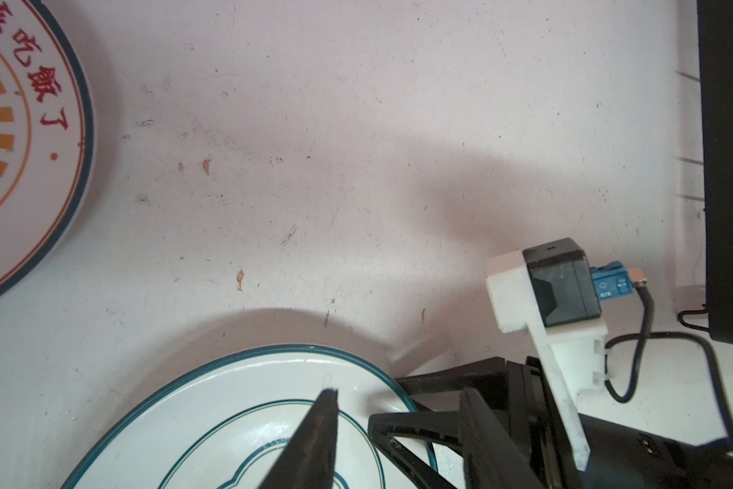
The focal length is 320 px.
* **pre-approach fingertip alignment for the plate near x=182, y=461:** left: 114 mm, down: 93 mm
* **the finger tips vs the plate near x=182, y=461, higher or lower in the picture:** higher
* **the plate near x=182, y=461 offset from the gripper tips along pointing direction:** 38 mm
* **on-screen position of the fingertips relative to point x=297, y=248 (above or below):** below
